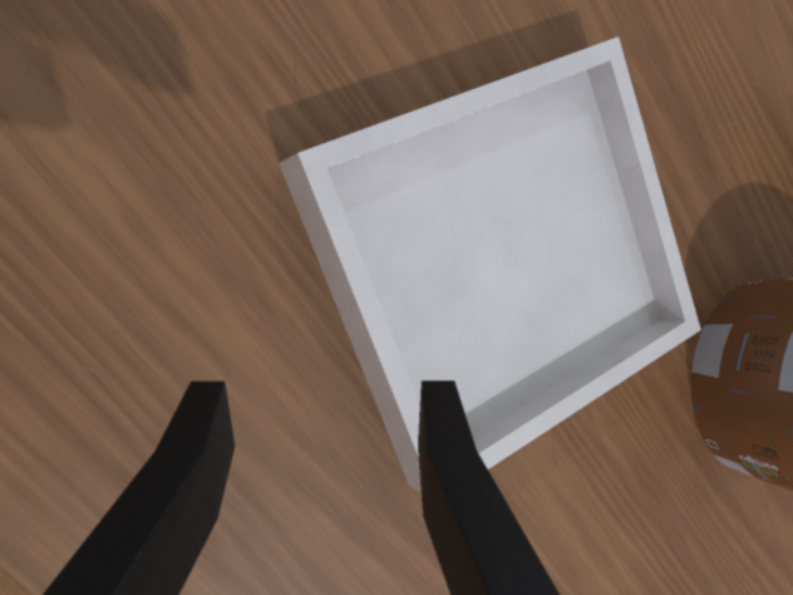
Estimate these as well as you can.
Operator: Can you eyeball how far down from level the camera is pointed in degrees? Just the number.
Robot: 64
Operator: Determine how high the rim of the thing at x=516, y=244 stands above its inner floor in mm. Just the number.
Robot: 16
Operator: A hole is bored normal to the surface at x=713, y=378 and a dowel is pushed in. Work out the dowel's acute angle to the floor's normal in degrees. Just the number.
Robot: 85
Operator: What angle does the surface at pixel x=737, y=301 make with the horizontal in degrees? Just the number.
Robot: 85
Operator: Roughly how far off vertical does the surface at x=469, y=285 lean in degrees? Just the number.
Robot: 90
